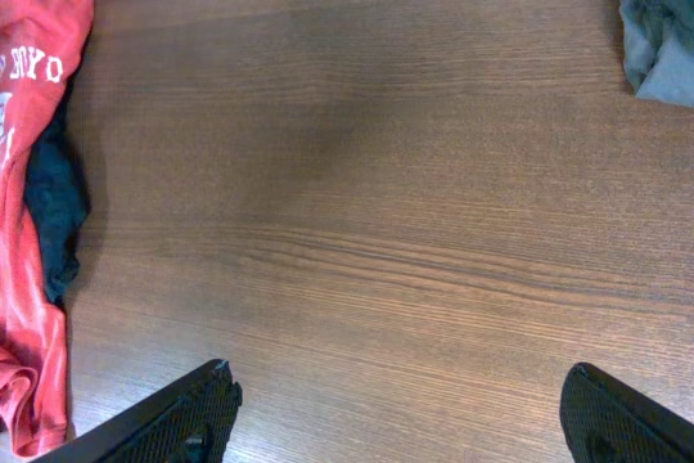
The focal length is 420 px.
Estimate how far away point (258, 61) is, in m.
0.447
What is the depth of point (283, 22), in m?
0.447
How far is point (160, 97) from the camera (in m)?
0.483
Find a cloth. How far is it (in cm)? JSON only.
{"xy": [40, 27], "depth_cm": 52.2}
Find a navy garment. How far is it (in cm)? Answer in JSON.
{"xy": [55, 184], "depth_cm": 47.5}
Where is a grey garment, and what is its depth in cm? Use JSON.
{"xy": [675, 75], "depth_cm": 29.0}
